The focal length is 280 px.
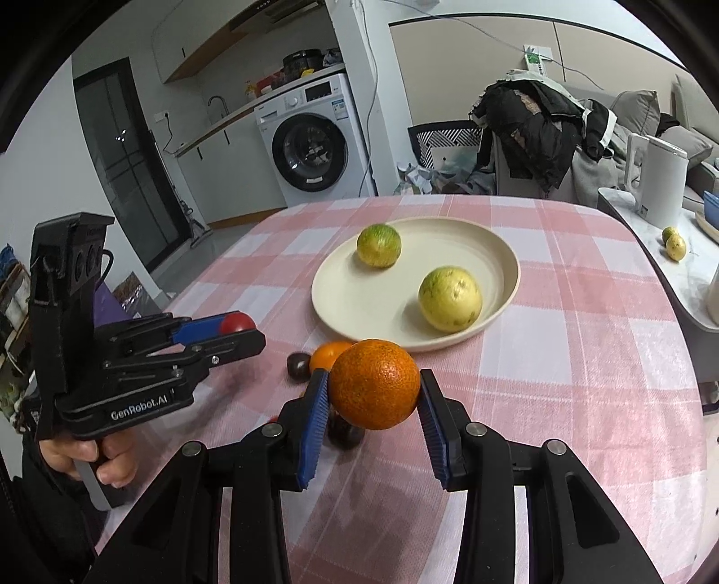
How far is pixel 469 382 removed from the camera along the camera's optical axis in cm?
17.1

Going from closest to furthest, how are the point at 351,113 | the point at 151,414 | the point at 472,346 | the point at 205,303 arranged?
the point at 151,414 → the point at 472,346 → the point at 205,303 → the point at 351,113

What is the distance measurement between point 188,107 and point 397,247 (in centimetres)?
296.6

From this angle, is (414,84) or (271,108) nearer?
(271,108)

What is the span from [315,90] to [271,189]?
887 mm

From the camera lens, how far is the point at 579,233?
0.258 metres

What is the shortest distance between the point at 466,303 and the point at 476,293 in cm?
1.2

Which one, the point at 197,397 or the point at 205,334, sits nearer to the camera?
the point at 205,334

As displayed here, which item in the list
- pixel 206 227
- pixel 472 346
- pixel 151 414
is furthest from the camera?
pixel 206 227

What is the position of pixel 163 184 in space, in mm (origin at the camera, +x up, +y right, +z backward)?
(1103, -1812, -1719)

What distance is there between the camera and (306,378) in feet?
0.673

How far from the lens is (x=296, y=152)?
1473 millimetres

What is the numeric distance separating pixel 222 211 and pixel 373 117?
168.0 centimetres

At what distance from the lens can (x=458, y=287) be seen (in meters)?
0.173

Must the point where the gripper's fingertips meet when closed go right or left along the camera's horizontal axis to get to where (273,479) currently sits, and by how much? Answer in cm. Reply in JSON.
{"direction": "left", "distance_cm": 2.5}

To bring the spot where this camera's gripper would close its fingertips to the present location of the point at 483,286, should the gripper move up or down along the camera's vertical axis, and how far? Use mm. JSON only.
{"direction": "up", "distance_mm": 57}

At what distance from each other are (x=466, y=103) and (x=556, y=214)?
64.55 inches

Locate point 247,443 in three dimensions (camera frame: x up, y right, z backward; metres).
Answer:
(-0.037, -0.034, -0.065)

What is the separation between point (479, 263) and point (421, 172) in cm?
139.1

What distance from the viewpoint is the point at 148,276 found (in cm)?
123.3

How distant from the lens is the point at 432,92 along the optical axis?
1362mm

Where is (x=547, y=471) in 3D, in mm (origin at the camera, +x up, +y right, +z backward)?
(-43, 47, -52)

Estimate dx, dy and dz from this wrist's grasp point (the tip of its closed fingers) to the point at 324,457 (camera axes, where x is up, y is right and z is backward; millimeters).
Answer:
(-58, -30, -27)

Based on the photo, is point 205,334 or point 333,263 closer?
point 205,334

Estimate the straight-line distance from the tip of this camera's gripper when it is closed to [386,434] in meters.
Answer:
0.052

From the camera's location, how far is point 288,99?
3.816 feet

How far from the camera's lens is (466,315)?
172 mm
